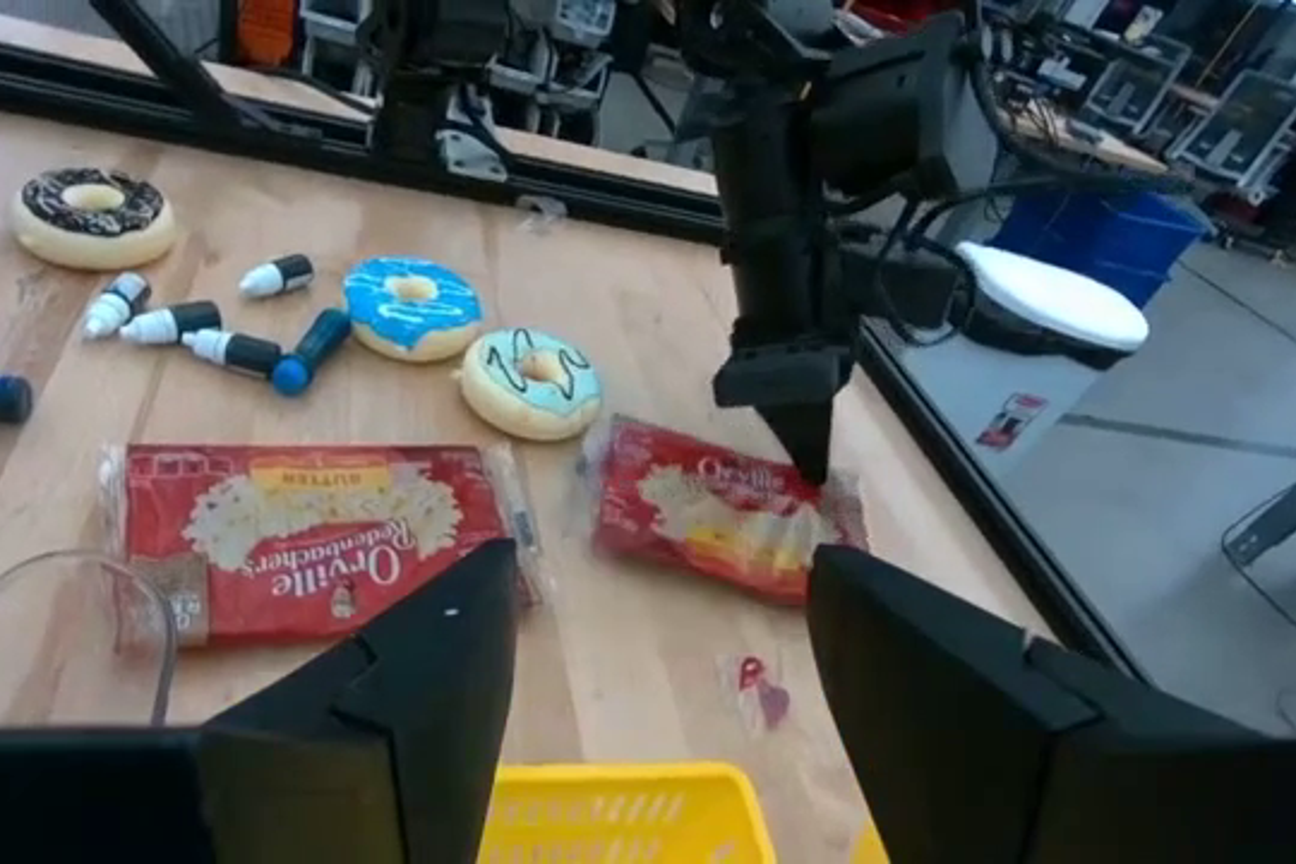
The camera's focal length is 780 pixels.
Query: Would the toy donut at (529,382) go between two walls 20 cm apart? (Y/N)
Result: Y
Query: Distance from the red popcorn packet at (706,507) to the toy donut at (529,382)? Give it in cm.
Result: Best guess: 11.9 cm.
